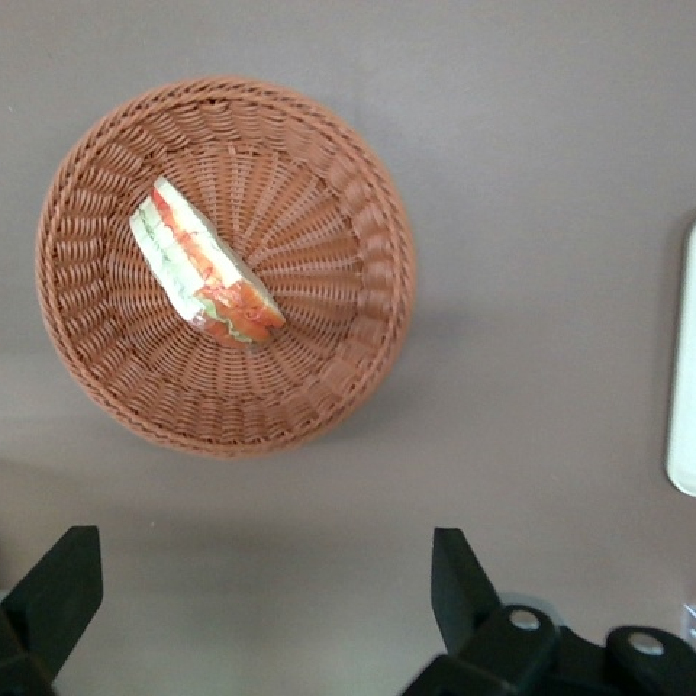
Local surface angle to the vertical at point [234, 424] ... 30°
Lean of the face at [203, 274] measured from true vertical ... 37°
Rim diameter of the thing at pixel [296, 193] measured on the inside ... 0.27 meters
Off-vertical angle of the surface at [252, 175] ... 89°
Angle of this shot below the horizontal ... 76°
